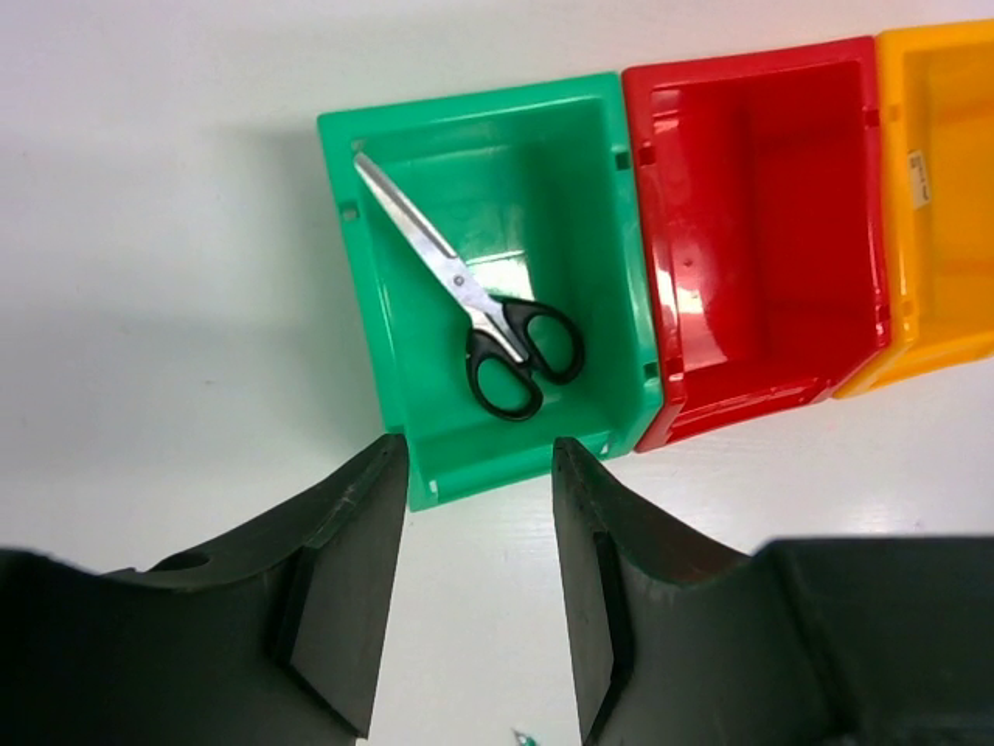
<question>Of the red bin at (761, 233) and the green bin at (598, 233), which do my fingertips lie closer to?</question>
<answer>the green bin</answer>
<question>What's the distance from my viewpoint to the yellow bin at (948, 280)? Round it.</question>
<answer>37 centimeters</answer>
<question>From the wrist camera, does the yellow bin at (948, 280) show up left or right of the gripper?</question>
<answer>right</answer>
